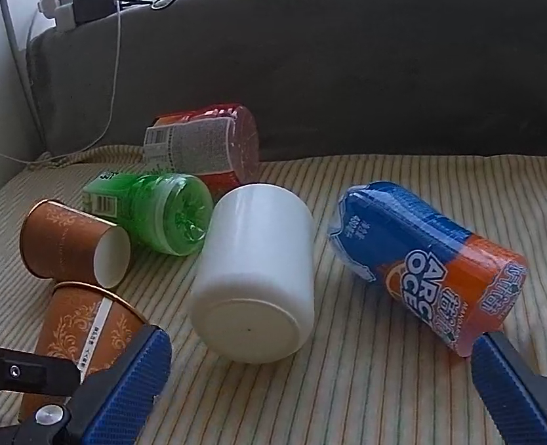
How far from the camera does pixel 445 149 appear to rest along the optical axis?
43.3 centimetres

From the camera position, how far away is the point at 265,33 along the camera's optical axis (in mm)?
417

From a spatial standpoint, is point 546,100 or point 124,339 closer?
point 124,339

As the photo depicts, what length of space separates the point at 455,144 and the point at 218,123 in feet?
0.876

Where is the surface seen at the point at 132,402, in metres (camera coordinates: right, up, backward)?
(-0.036, -0.044, -0.089)

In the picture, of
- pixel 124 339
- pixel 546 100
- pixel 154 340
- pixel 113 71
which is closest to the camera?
pixel 154 340

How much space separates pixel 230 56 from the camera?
0.441 meters

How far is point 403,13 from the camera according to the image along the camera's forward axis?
366mm

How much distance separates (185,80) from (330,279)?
1.050 ft

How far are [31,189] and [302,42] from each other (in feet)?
1.374

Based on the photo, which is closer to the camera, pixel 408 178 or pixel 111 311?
pixel 111 311

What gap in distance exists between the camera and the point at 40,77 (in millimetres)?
544

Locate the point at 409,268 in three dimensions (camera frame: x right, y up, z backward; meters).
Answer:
(0.075, -0.026, -0.214)

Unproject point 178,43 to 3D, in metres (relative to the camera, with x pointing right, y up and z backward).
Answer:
(-0.119, 0.214, -0.447)

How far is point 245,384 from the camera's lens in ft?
0.739

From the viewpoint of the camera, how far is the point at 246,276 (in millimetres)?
204

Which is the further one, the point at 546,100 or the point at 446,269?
the point at 546,100

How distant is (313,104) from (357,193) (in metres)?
0.223

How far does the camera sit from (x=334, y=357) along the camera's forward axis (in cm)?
23.0

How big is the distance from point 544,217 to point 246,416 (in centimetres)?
27.7

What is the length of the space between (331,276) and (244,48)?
0.288 meters

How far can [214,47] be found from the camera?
43.9 centimetres

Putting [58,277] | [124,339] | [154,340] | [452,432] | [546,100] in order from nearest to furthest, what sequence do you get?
1. [154,340]
2. [452,432]
3. [124,339]
4. [58,277]
5. [546,100]
